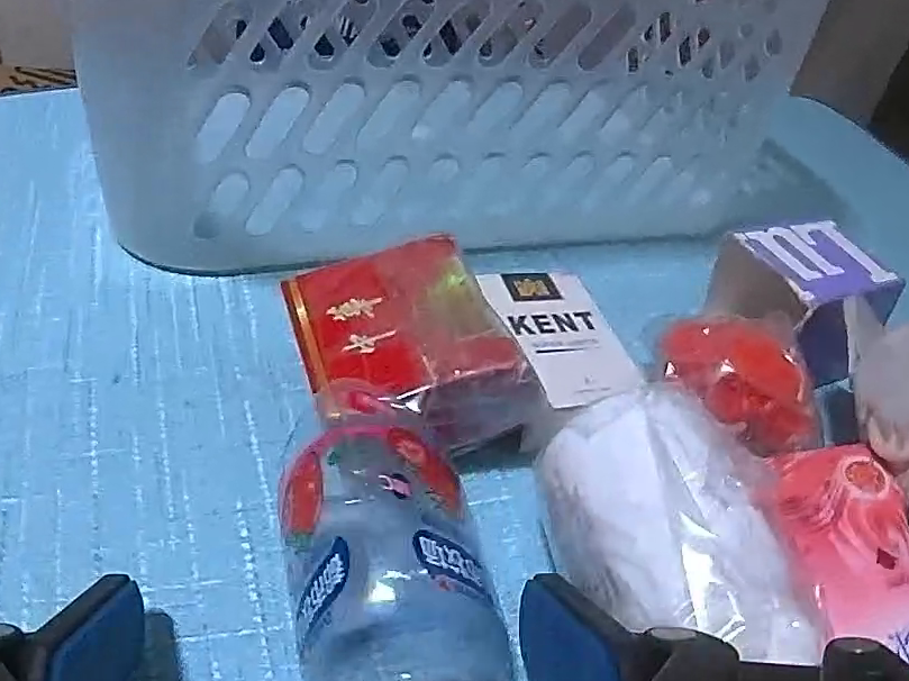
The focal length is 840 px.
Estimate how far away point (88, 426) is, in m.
0.21
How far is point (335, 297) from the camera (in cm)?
20.7
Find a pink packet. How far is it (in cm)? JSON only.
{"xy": [858, 557], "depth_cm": 14.8}
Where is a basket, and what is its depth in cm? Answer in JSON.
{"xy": [346, 35], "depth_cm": 20.5}
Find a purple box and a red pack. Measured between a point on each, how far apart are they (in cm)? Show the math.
Purple box: at (809, 274), depth ≈ 21.1 cm
Red pack: at (402, 325), depth ≈ 19.7 cm
Offset across the image ≈ 12.2 cm
Depth offset = 21.1 − 19.7 = 1.4 cm
Straight-line distance = √(offset across the image² + depth offset²) = √(12.2² + 1.4²) = 12.3 cm
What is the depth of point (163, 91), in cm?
21.0
